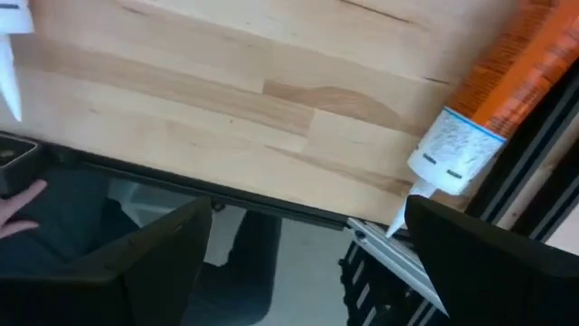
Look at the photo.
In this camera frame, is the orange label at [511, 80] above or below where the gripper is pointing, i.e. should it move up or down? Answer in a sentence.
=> In image space, the end effector points at the orange label at [511, 80] after moving up.
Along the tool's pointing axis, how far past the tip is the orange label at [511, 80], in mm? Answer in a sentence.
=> Projected onto the approach axis, the distance from the fingertips to the orange label at [511, 80] comes to 116 millimeters.
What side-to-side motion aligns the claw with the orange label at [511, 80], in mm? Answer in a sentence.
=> The TCP must translate sideways to align with the orange label at [511, 80], by 147 millimeters right.
